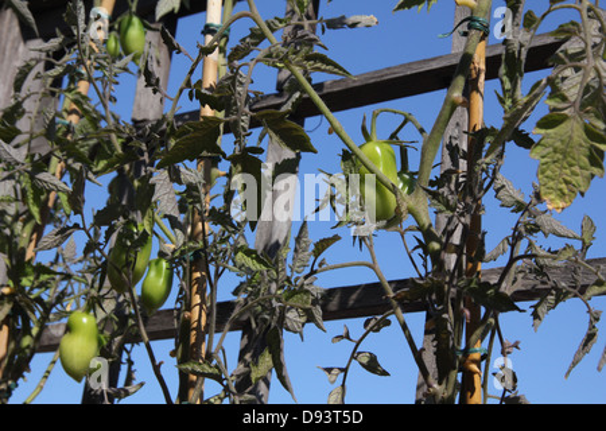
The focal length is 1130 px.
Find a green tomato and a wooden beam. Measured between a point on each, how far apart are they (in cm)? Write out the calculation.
Green tomato: at (380, 190), depth ≈ 98.2 cm
Wooden beam: at (396, 81), depth ≈ 133.2 cm
Offset in the image plane ≈ 14.3 cm
Depth offset = 133.2 - 98.2 = 35.0 cm
Straight-line distance = sqrt(offset in the image plane^2 + depth offset^2) = sqrt(14.3^2 + 35.0^2) = 37.8 cm
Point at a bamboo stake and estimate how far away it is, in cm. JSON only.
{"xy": [474, 224], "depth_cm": 95.4}
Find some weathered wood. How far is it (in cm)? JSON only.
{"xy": [442, 218], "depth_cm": 120.1}
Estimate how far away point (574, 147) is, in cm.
74.9
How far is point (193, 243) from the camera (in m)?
1.09
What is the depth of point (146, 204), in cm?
103.5
